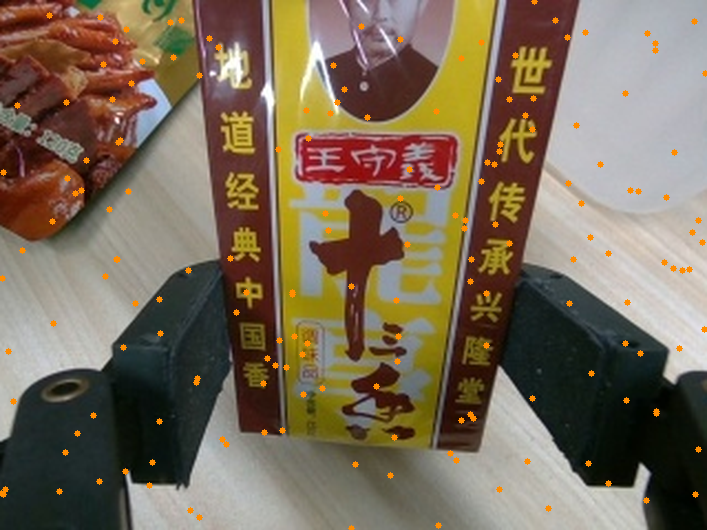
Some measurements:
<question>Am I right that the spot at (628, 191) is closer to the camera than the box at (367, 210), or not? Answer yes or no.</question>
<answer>No.</answer>
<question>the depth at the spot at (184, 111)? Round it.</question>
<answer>7 in.</answer>
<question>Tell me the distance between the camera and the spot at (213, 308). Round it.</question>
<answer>3 in.</answer>
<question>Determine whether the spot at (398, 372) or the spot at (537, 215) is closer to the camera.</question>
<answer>The spot at (398, 372).</answer>
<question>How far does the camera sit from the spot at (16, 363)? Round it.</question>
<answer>6 in.</answer>
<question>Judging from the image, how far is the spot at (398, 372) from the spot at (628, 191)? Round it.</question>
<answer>4 in.</answer>
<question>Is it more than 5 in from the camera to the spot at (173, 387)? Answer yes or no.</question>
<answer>No.</answer>
